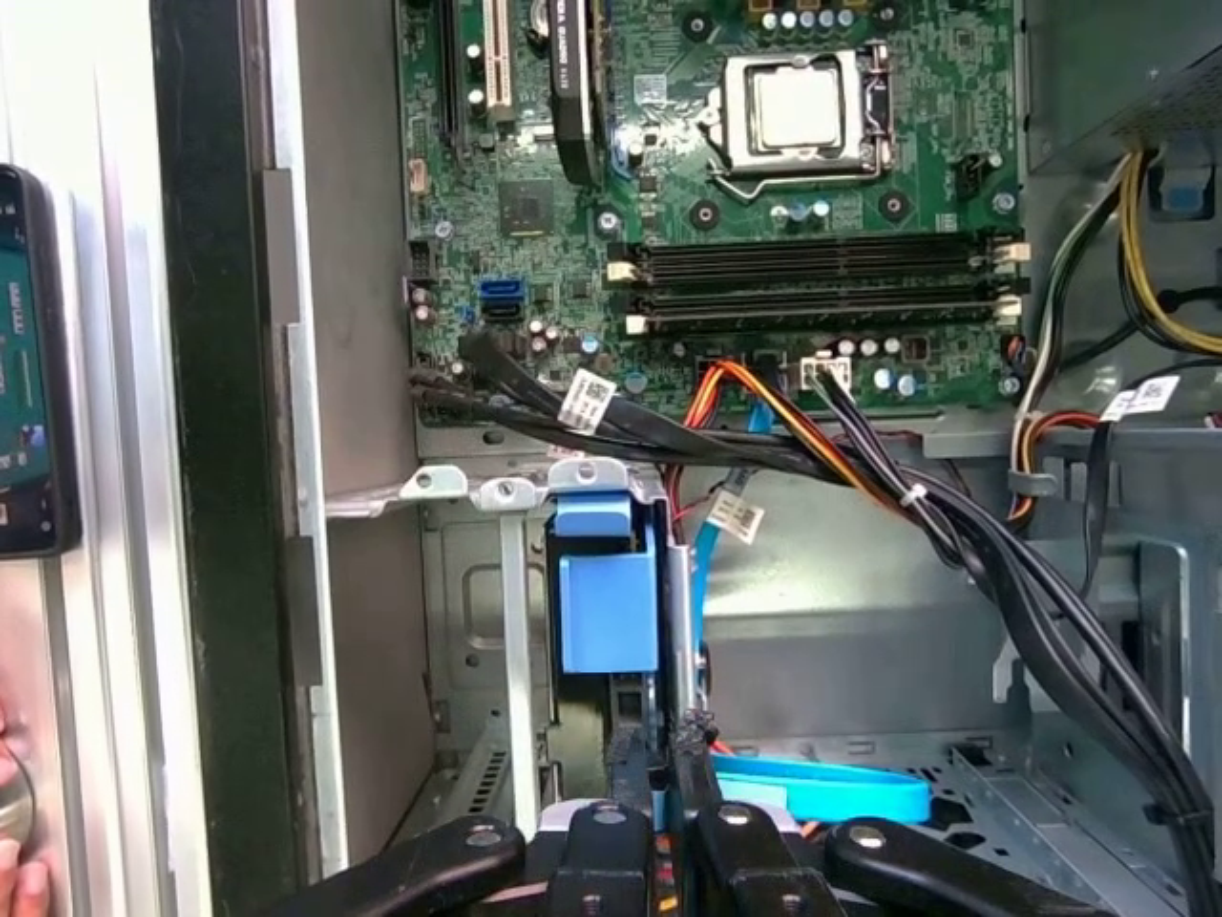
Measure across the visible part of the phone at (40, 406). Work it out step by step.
Real size ≈ 15.9 cm
Edge pixels: (40, 184), (40, 554)
Size in pixels = 554 - 184 = 370 px
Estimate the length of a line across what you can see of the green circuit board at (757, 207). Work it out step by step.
Real size ≈ 24.3 cm
Edge pixels: (407, 207), (1016, 207)
Size in pixels = 1016 - 407 = 609 px
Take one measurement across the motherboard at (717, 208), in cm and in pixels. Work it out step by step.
Real size ≈ 24.3 cm
Edge pixels: (407, 208), (1018, 208)
Size in pixels = 1018 - 407 = 611 px
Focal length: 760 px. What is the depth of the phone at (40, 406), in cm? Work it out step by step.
Distance = focal length × real size / size in pixels = 760 × 15.9 / 370 = 32.7 cm
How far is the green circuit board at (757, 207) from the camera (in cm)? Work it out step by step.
Distance = focal length × real size / size in pixels = 760 × 24.3 / 609 = 30.3 cm
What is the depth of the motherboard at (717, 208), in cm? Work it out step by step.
Distance = focal length × real size / size in pixels = 760 × 24.3 / 611 = 30.2 cm
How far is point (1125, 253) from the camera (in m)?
0.28
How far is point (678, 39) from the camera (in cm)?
29.9
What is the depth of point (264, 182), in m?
0.15
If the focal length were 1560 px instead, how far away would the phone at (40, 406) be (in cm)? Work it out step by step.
Distance = focal length × real size / size in pixels = 1560 × 15.9 / 370 = 67.0 cm
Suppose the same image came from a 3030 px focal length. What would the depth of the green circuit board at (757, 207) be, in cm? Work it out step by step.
Distance = focal length × real size / size in pixels = 3030 × 24.3 / 609 = 120.9 cm
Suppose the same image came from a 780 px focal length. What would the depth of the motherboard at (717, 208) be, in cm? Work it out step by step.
Distance = focal length × real size / size in pixels = 780 × 24.3 / 611 = 31.0 cm
